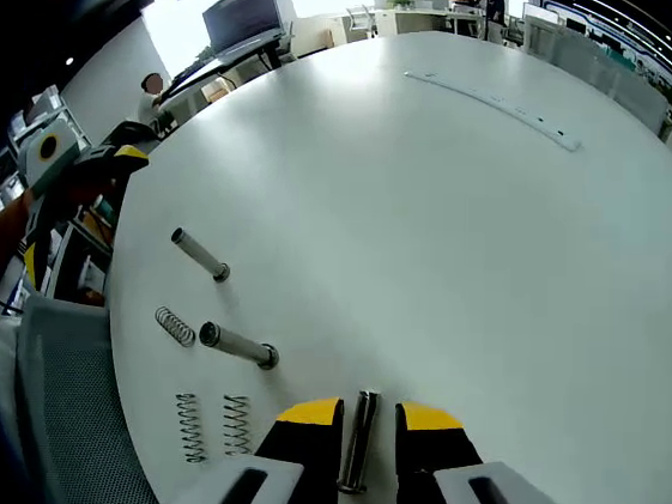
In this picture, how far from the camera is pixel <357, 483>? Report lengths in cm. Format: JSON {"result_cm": 9.1}
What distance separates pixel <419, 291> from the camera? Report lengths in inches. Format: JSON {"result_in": 5.8}
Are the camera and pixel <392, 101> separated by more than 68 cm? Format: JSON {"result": false}
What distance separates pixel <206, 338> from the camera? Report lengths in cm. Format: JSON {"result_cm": 10.1}
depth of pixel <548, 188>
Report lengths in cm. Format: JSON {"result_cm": 16.6}
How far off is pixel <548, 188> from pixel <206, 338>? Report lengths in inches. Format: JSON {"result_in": 10.8}
